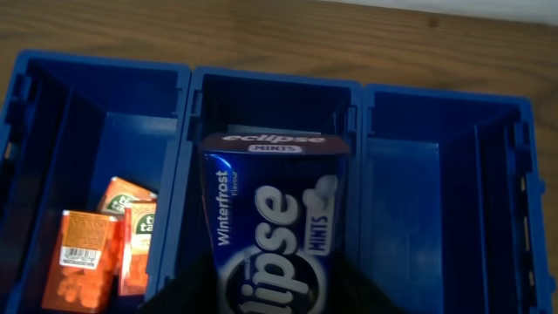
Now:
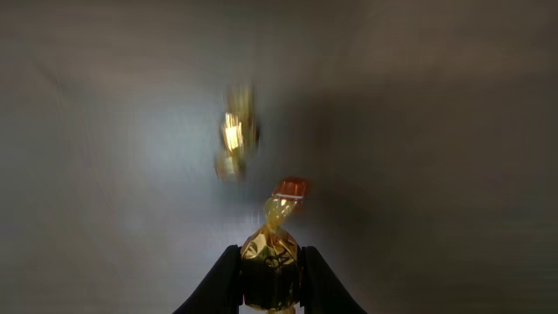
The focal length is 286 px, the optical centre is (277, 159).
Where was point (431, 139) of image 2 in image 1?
out of view
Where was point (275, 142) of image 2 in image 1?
out of view
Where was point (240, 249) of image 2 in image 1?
on the gripper
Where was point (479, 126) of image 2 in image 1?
out of view
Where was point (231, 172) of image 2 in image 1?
out of view
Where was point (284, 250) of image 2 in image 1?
moved
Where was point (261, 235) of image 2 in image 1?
moved
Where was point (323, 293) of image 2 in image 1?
on the gripper
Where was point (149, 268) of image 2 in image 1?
out of view
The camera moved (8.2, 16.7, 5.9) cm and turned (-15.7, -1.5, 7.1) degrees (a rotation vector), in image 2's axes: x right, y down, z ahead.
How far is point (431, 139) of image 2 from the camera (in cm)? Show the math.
Same point in image 1: out of view, so can't triangulate
Depth by eye ≈ 18.5 cm
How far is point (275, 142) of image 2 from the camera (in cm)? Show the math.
Same point in image 1: out of view, so can't triangulate
Depth by eye ≈ 18.5 cm
